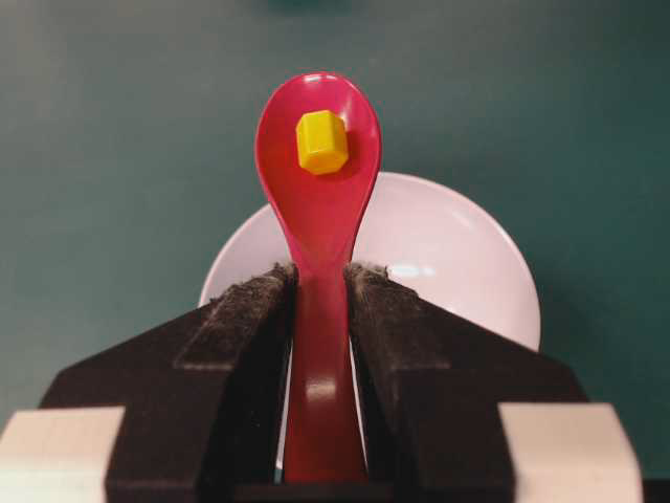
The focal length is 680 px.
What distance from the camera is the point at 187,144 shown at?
45.6 cm

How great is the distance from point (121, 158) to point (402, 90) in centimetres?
19.4

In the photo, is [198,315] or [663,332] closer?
[198,315]

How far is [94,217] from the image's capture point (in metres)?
0.43

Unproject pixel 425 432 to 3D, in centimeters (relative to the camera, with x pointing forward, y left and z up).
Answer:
(7.7, -1.1, -1.9)

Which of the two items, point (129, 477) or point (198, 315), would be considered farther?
point (198, 315)

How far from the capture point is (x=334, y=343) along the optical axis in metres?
0.13

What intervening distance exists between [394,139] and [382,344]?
0.35 meters

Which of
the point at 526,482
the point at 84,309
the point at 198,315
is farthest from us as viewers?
the point at 84,309

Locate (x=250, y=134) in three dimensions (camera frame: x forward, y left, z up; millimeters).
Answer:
(454, 53, 84)

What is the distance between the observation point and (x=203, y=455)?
7.6 centimetres

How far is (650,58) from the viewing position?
0.45 m

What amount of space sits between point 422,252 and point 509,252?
0.06 m

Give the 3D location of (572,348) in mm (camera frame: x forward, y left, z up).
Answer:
(355, -126, -46)

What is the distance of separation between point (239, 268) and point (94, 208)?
15.2cm

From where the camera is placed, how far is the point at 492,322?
12.82 inches

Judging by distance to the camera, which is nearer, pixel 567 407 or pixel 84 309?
pixel 567 407

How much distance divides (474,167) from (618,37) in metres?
0.15

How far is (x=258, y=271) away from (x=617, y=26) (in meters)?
0.31

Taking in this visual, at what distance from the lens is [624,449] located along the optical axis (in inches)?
2.78

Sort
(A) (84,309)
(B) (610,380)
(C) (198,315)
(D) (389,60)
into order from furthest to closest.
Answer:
(D) (389,60) > (A) (84,309) > (B) (610,380) > (C) (198,315)

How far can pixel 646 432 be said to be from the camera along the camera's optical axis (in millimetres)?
330

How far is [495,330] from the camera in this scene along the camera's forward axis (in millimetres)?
322
